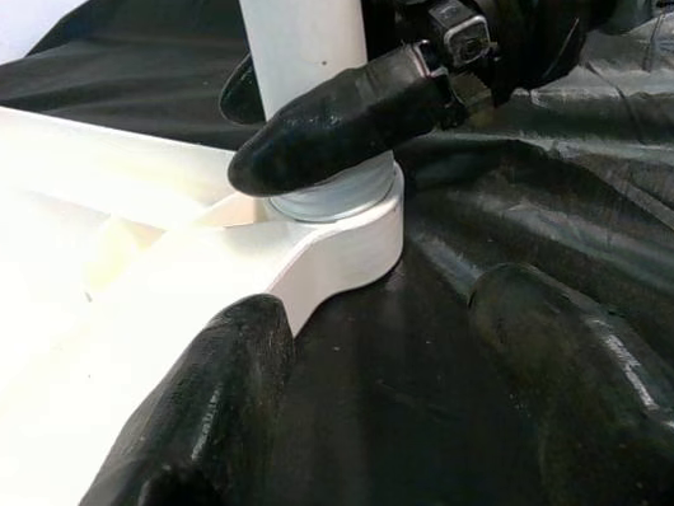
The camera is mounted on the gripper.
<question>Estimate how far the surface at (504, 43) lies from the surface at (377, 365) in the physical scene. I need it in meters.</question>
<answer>I get 0.104 meters.</answer>
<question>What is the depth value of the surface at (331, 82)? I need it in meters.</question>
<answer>Approximately 0.147 meters.</answer>
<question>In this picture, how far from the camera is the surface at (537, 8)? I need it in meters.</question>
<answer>Roughly 0.141 meters.</answer>
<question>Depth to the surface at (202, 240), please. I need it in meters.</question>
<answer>About 0.180 meters.</answer>
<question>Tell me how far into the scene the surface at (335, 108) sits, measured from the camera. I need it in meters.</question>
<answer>Depth: 0.143 meters.</answer>
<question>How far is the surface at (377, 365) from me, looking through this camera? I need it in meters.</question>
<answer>The depth is 0.166 meters.</answer>
